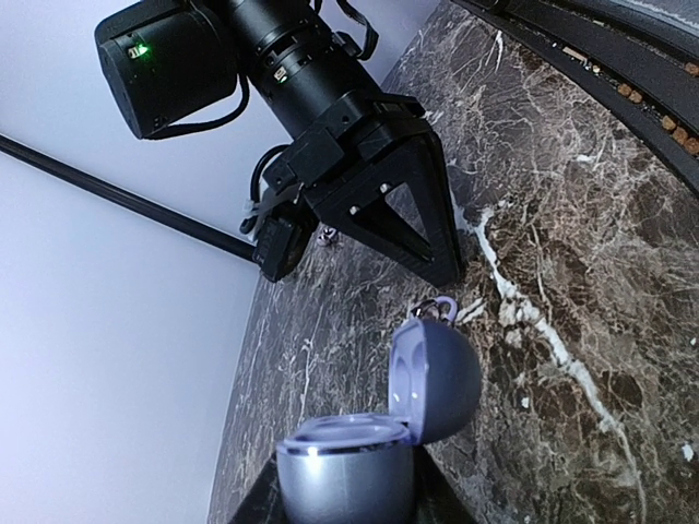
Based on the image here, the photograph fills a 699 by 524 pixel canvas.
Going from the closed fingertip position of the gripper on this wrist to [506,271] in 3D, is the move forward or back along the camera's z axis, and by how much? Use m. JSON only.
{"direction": "forward", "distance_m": 0.081}

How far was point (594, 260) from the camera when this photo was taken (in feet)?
0.41

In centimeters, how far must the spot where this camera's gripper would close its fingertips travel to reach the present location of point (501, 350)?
9.6

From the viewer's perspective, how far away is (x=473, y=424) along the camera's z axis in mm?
152

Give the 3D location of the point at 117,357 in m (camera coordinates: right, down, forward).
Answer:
(-0.431, 0.182, 0.622)

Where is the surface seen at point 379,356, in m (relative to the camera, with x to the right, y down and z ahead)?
(0.027, 0.064, 0.252)

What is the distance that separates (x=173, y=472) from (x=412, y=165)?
649 millimetres

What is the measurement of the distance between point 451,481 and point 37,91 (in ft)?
3.40

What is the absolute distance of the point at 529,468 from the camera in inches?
4.53

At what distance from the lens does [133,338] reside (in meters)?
0.66

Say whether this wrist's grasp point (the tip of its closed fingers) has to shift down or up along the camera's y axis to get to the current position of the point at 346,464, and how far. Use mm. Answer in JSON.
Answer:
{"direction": "up", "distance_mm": 20}

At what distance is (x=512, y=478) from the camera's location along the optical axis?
120 millimetres

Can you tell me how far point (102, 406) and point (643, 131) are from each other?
776 millimetres

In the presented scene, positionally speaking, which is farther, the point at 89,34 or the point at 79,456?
the point at 89,34

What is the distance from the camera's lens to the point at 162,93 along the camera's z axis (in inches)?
5.93

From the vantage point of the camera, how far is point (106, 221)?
785 millimetres

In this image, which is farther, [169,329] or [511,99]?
[169,329]

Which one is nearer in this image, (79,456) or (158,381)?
(79,456)

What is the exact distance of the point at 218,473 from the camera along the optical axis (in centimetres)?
53.5

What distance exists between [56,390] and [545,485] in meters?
0.73

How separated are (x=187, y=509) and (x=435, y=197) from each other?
0.65 meters

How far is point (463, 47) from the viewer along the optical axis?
31.8 cm

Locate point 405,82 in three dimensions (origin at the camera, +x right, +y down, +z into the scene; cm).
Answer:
(8.5, -23.5, 44.4)

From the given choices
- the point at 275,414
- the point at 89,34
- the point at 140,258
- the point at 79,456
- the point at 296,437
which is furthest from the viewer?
the point at 140,258

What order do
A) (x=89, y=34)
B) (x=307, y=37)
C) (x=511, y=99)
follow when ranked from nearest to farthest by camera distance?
1. (x=307, y=37)
2. (x=511, y=99)
3. (x=89, y=34)

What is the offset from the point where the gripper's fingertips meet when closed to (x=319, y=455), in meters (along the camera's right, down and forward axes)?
(-0.006, -0.022, -0.035)
